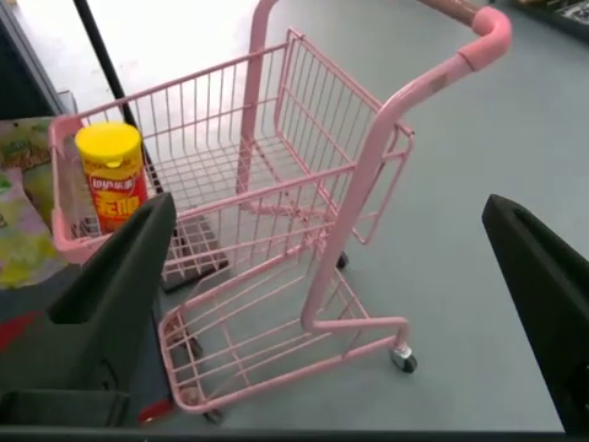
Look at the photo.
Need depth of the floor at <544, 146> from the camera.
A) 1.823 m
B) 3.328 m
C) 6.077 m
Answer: A
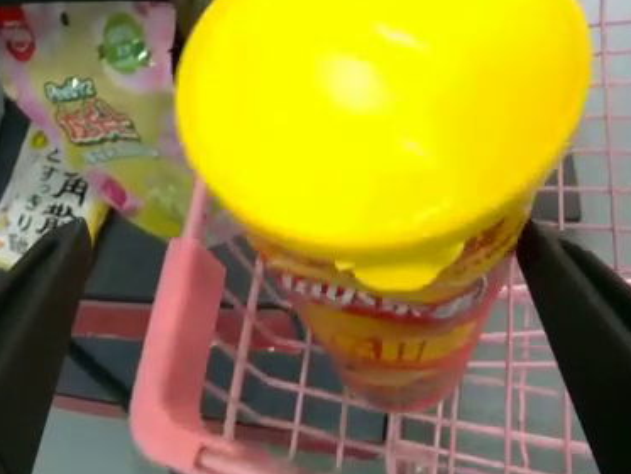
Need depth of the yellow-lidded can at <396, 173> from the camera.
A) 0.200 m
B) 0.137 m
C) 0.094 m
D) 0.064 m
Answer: C
